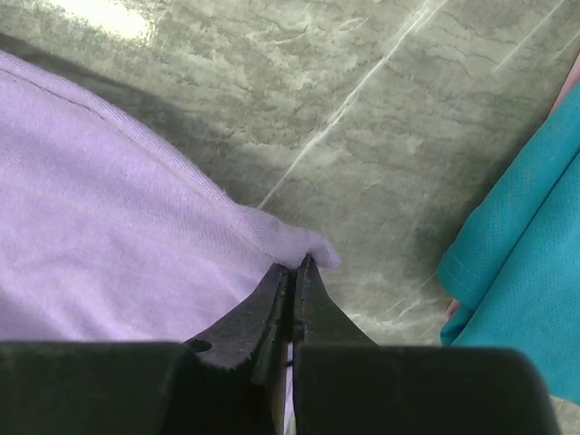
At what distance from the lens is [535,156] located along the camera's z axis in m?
0.169

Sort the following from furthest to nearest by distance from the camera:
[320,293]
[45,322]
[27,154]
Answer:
1. [45,322]
2. [27,154]
3. [320,293]

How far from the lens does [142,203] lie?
16.4 cm

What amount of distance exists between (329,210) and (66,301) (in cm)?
12.1

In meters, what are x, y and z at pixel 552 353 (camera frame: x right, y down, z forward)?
(0.120, 0.062, 0.185)

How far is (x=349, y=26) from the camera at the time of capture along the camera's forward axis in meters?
0.166

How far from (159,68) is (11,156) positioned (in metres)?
0.063

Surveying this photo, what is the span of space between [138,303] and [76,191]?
54 mm

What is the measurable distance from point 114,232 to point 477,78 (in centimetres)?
16.7

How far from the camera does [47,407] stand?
0.032 m

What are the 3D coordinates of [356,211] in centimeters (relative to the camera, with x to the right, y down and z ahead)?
(3.1, -0.3, 19.5)

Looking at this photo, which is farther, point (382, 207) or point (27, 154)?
point (382, 207)

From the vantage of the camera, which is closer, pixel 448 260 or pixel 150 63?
pixel 150 63

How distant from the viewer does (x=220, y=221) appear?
165mm

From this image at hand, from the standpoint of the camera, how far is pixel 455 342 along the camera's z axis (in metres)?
0.190

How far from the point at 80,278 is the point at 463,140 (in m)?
0.178

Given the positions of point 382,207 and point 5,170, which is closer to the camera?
point 5,170

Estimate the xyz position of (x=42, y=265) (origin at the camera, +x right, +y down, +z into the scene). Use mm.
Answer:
(-102, 20, 176)

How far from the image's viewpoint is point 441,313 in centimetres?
22.3

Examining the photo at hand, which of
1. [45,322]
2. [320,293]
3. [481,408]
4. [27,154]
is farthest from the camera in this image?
[45,322]

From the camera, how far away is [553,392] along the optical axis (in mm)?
200

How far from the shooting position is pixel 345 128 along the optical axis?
0.181m

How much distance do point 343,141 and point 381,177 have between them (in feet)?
0.083
